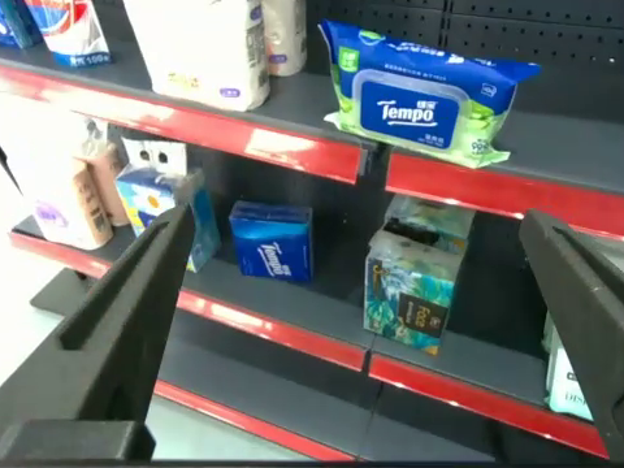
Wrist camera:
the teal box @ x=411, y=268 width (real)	5.2 in
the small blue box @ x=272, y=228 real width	5.8 in
